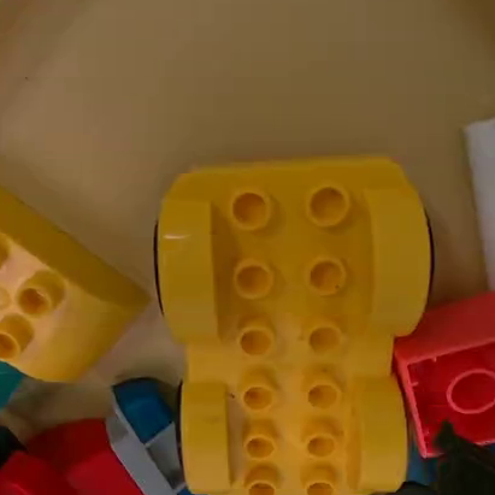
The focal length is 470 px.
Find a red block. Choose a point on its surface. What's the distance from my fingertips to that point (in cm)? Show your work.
Where the fingertips would meet: pixel (209, 464), depth ≈ 9.5 cm
Red block: pixel (470, 366), depth ≈ 11.5 cm
Forward = object depth - fingertip depth = 11.5 - 9.5 = 2.0 cm
Right of the fingertips ≈ 6.4 cm
Down from the fingertips ≈ -1.6 cm
Total distance = √(forward² + right² + down²) = √(2.0² + 6.4² + (-1.6)²) = 6.9 cm
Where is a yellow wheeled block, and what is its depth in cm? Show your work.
Position in the image: (294, 264)
Edges: (180, 340), (414, 324)
Size in the image = √((414 - 180)² + (340 - 324)²) = 235 px
Real size ≈ 5.3 cm
Distance from the camera = focal length × real size / size in the image = 470 × 5.3 / 235 = 10.6 cm
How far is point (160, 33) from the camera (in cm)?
10.7
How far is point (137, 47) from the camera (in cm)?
10.9
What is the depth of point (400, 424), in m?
0.12
